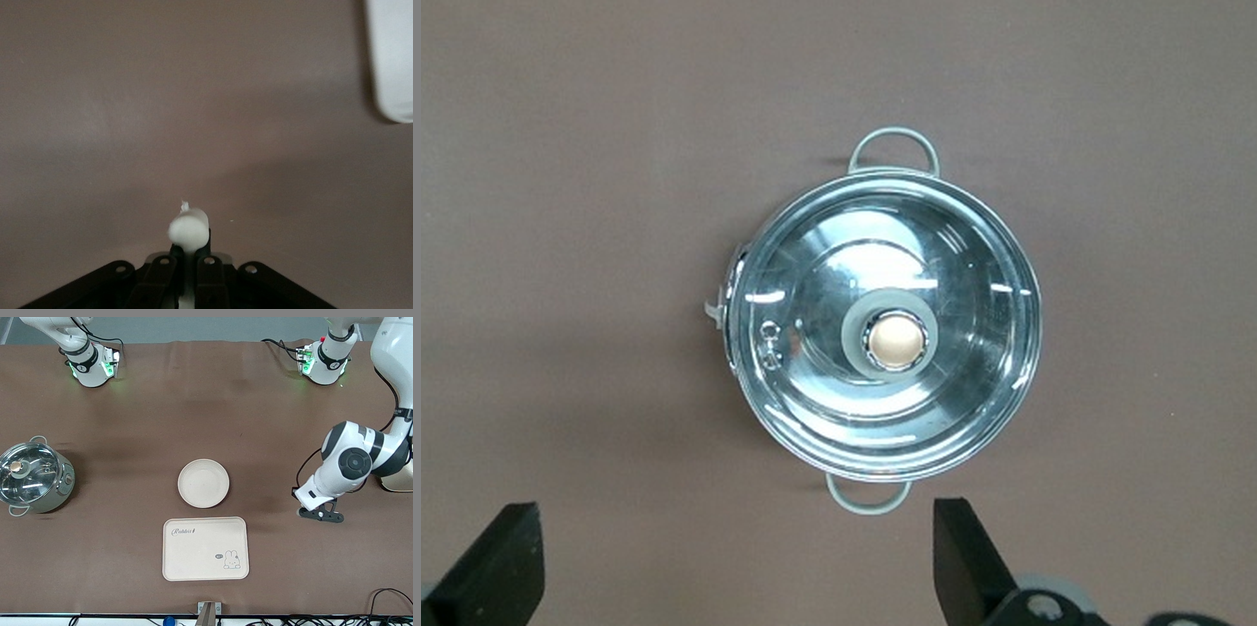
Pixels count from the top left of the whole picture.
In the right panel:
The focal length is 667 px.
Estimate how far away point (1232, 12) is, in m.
0.622
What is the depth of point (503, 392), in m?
0.648
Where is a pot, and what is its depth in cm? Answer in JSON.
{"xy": [890, 345], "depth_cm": 46.0}
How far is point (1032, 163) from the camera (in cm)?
63.2
